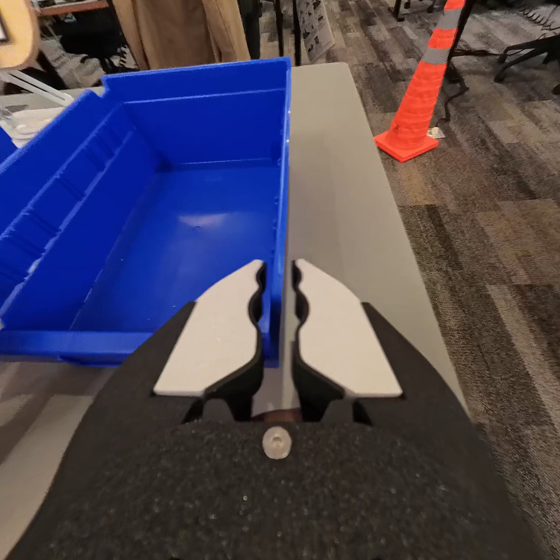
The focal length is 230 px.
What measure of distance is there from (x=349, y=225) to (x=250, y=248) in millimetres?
108

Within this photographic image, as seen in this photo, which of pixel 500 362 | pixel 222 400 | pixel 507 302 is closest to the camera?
pixel 222 400

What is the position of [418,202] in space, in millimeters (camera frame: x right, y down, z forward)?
(742, -416, 1257)

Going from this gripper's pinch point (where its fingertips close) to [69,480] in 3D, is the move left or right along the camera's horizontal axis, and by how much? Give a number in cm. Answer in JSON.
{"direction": "left", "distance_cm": 4.1}

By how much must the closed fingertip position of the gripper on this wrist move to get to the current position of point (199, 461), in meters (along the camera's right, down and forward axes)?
(-0.015, 0.045, -0.097)

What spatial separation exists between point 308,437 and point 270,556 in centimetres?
1.8

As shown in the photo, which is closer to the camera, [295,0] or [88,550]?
[88,550]

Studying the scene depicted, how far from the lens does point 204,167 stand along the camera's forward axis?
1.075 ft

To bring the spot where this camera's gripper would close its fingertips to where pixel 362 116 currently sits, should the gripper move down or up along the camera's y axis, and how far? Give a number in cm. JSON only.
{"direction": "up", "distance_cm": 24.3}

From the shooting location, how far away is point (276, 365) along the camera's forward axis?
0.145 meters

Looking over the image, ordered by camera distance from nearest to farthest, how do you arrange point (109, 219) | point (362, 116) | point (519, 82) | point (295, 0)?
point (109, 219), point (362, 116), point (295, 0), point (519, 82)

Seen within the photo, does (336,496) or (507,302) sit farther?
(507,302)

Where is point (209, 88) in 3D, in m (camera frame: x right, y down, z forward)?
(-0.079, -0.215, 0.265)

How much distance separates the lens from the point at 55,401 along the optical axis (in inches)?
7.11

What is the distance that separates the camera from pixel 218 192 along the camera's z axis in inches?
11.66

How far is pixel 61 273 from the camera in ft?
0.674

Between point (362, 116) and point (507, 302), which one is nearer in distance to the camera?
point (362, 116)

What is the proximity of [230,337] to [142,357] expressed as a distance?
0.027m

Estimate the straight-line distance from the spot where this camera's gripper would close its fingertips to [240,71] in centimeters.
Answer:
24.2

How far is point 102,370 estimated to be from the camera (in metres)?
0.190

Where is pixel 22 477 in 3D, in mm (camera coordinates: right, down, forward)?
(-172, 131, 156)

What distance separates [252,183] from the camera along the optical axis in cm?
29.9

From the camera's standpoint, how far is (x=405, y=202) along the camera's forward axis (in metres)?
1.266

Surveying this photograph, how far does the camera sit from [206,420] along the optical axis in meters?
0.056

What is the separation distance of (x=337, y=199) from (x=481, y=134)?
6.391 ft

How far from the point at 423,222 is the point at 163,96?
125.2 cm

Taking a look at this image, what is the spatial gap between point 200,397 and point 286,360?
0.420ft
